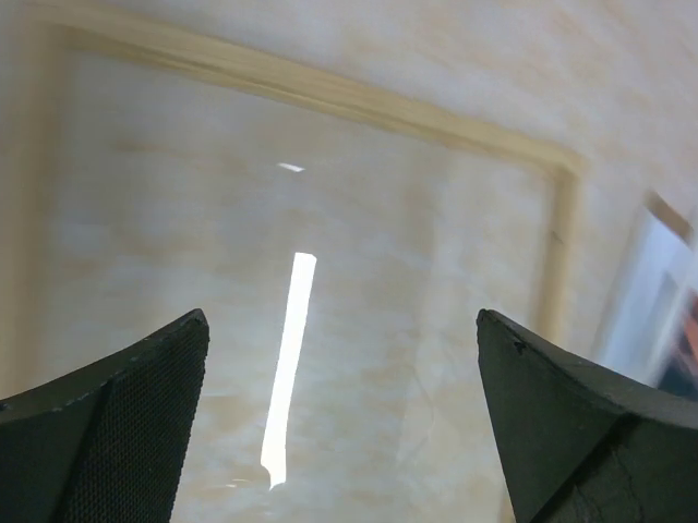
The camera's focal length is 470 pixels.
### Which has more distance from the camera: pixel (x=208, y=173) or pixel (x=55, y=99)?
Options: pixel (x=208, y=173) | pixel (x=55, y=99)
pixel (x=208, y=173)

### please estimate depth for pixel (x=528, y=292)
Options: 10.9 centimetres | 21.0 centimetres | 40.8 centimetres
40.8 centimetres

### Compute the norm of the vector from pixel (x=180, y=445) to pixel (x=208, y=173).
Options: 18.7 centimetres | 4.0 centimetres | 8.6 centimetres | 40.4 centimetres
18.7 centimetres

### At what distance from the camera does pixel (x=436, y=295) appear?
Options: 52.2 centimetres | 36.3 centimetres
36.3 centimetres

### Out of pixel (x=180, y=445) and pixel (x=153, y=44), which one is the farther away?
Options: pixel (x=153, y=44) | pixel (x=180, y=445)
pixel (x=153, y=44)

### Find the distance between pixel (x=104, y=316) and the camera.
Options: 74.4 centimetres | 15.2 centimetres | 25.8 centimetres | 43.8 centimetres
25.8 centimetres

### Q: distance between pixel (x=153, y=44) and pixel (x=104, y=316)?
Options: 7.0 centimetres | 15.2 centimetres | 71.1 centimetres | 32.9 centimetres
15.2 centimetres

